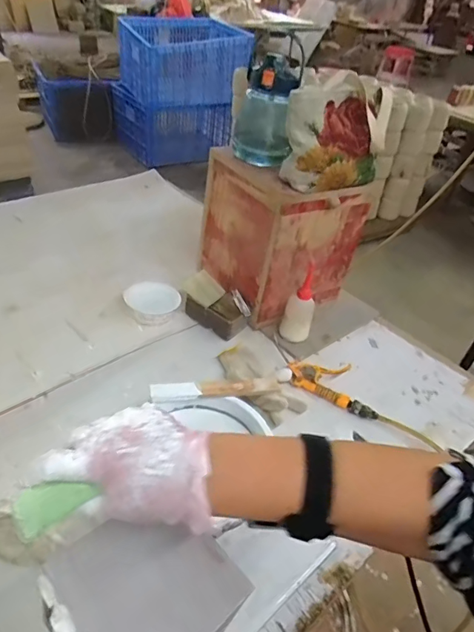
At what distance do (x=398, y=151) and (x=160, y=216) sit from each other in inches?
67.27

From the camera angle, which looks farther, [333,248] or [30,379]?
[333,248]

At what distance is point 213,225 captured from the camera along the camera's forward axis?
0.99m

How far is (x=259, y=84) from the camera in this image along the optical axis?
0.81m

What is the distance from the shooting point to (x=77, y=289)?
3.186 feet

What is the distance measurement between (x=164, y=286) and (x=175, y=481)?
677 millimetres

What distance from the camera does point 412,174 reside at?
8.256 ft

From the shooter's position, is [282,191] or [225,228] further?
[225,228]

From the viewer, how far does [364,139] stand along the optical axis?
790 millimetres

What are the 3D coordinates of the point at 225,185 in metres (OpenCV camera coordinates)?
(-0.023, -0.266, 0.909)

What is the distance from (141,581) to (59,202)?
1180 millimetres

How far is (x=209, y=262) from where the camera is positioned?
1042mm

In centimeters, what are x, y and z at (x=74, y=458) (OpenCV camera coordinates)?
(-11.0, 9.7, 30.3)

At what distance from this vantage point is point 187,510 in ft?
1.01

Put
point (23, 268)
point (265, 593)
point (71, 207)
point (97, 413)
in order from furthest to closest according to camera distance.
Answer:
point (71, 207) → point (23, 268) → point (97, 413) → point (265, 593)

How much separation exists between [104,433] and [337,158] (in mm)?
645

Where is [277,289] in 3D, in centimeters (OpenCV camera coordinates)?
(8.5, -5.6, 92.4)

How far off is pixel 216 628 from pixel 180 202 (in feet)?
4.37

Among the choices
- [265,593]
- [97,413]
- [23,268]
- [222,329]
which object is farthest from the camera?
[23,268]

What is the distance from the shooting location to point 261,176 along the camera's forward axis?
0.84 metres

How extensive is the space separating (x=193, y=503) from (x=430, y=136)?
103.77 inches

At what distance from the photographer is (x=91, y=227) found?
45.76 inches

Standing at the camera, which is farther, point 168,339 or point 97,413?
point 168,339
